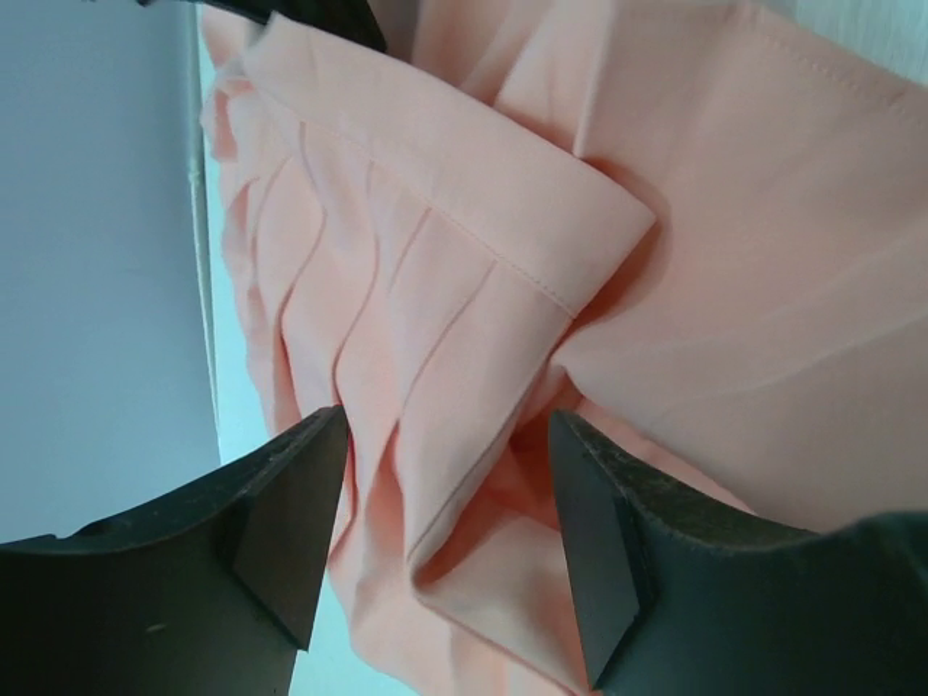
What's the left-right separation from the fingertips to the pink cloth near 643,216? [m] Probably 0.058 m right.
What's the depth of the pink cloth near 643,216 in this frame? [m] Depth: 0.167 m.
